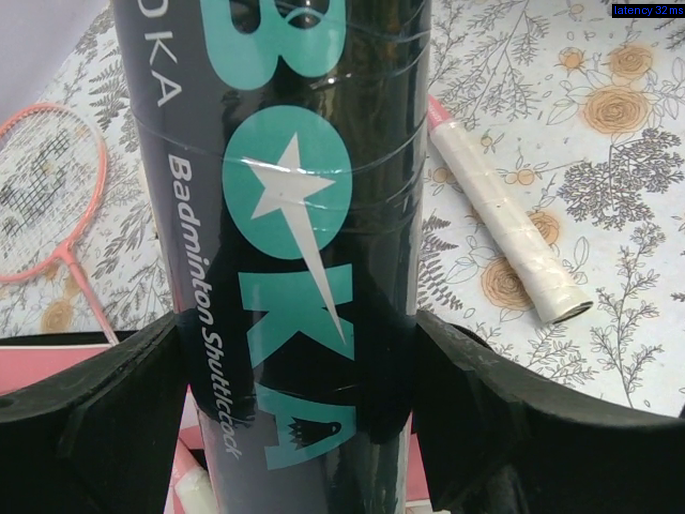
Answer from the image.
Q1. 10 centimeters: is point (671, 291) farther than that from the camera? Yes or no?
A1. Yes.

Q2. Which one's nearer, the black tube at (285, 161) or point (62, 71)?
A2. The black tube at (285, 161).

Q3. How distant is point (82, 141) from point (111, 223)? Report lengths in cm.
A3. 12.5 centimeters.

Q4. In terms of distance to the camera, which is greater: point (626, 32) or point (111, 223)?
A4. Point (111, 223).

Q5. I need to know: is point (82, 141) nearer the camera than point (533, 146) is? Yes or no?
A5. No.

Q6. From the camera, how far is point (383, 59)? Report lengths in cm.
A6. 8.0 centimeters.

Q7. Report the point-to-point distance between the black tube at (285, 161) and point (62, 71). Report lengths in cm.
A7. 62.2 centimeters.

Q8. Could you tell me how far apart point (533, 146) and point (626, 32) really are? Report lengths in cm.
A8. 11.3 centimeters.

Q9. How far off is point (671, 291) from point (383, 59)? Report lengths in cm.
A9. 29.7 centimeters.

